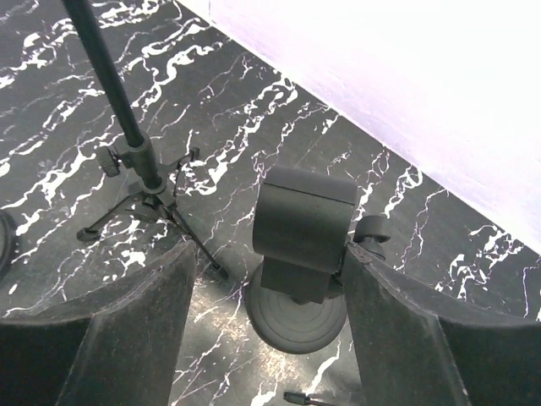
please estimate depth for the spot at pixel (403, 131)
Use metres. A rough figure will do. approx. 0.43 metres
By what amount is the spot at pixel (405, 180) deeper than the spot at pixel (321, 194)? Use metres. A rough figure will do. approx. 0.30 metres
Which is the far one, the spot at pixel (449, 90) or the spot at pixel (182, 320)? the spot at pixel (449, 90)
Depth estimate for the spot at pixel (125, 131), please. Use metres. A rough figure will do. approx. 0.21 metres
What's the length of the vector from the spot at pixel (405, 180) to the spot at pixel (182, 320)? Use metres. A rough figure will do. approx. 0.39 metres
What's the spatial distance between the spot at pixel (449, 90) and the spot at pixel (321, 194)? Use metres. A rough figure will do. approx. 0.30 metres
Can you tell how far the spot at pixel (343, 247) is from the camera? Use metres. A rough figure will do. approx. 0.14 metres
